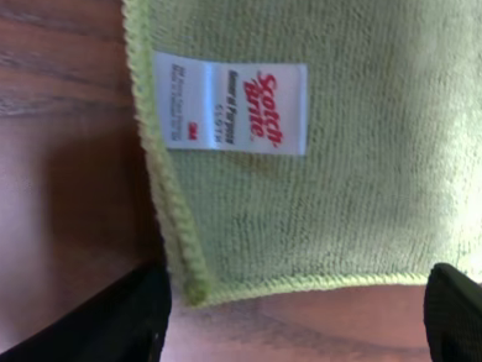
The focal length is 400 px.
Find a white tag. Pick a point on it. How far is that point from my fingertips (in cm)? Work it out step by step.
Where the fingertips would meet: pixel (289, 282), depth ≈ 9.5 cm
White tag: pixel (231, 106), depth ≈ 9.8 cm
Forward = object depth - fingertip depth = 9.8 - 9.5 = 0.3 cm
Right of the fingertips ≈ -1.4 cm
Down from the fingertips ≈ -4.2 cm
Straight-line distance = √(forward² + right² + down²) = √(0.3² + (-1.4)² + (-4.2)²) = 4.4 cm
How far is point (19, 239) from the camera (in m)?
0.088
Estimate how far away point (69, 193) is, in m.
0.090
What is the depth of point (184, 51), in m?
0.094
